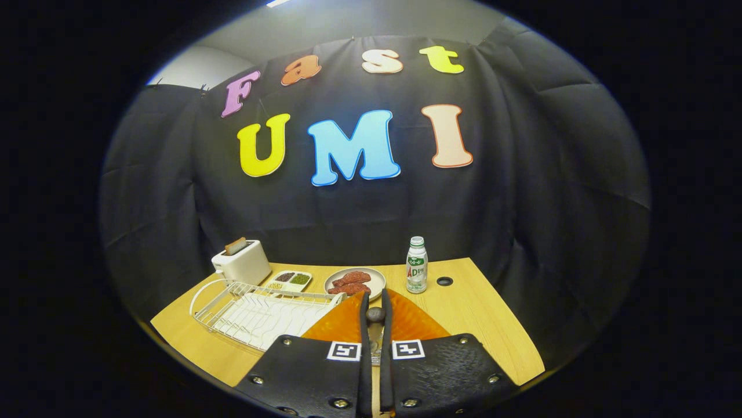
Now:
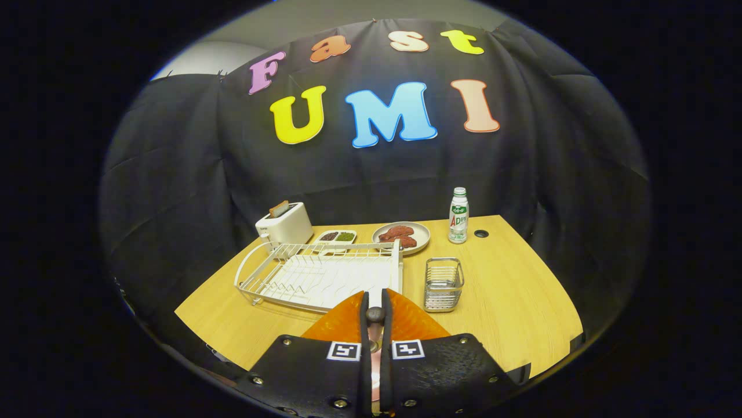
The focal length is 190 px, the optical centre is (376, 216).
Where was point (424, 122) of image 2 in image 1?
[386, 158]
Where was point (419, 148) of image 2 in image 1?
[382, 187]
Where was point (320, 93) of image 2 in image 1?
[284, 122]
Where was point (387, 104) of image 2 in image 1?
[349, 137]
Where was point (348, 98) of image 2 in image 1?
[310, 130]
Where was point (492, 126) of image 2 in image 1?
[464, 160]
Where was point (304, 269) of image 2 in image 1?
[254, 308]
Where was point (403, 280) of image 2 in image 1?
hidden
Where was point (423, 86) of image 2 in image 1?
[389, 115]
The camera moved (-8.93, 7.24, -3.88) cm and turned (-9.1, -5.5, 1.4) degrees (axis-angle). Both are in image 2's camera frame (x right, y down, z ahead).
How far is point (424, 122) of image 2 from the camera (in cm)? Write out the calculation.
In image 1: (386, 158)
Lens distortion: too large to triangulate
Estimated depth ≈ 61.1 cm
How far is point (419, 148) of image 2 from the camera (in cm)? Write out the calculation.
In image 1: (382, 187)
Lens distortion: too large to triangulate
Estimated depth ≈ 65.8 cm
